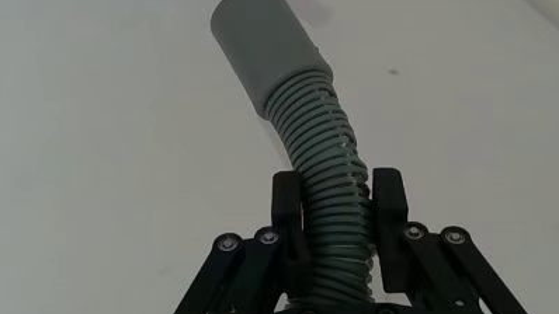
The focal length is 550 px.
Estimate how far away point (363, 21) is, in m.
0.358
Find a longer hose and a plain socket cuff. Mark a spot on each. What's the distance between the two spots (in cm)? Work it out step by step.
Longer hose: at (320, 153), depth ≈ 16.4 cm
Plain socket cuff: at (260, 41), depth ≈ 17.5 cm
Offset across the image ≈ 4.0 cm
Depth offset = 17.5 − 16.4 = 1.1 cm
Distance = √(offset across the image² + depth offset²) = √(4.0² + 1.1²) = 4.1 cm
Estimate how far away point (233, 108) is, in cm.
30.6
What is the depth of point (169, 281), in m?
0.234
